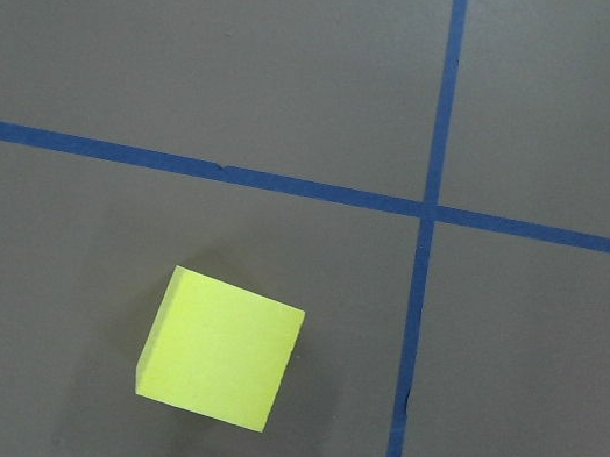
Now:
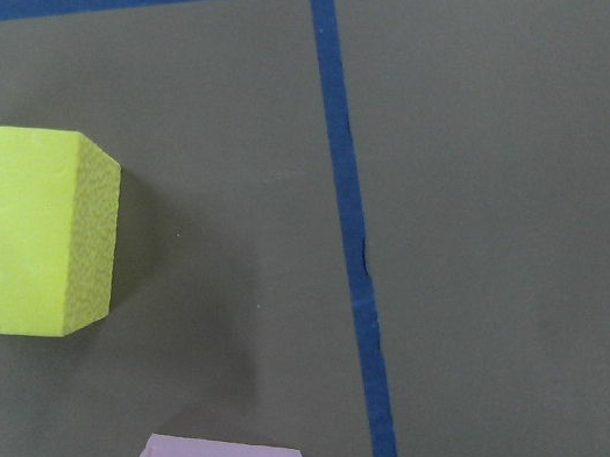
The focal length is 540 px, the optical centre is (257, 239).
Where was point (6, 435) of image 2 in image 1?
out of view
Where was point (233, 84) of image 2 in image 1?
[358, 267]
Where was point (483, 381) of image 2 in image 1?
out of view
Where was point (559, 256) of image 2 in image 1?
[517, 429]
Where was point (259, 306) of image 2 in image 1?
[333, 416]
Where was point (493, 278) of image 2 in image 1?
[476, 434]
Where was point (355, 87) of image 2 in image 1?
[430, 291]
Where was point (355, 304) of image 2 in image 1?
[392, 430]
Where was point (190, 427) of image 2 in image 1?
out of view
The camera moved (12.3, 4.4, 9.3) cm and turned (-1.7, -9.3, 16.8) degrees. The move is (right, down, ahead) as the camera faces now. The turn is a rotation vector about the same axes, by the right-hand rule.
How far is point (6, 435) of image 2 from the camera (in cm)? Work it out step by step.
Match in image 1: out of view, so can't triangulate
Depth by eye ~ 21.4 cm
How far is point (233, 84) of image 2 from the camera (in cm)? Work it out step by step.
Match in image 1: (358, 267)
Lens distortion: small
With the camera's turn undone = (358, 267) rotated by (1.7, 9.3, -16.8) degrees = (453, 207)
Disparity in x = 453 - 233 = 220 px
Pixels from centre = 453 - 257 = 196 px
Depth = (focal length * move right - pixels from centre * move ahead) / disparity = (540 * 12.3 - 196 * 9.3) / 220 = (6642 - 1822.8) / 220 = 4819.2 / 220 = 21.9 cm
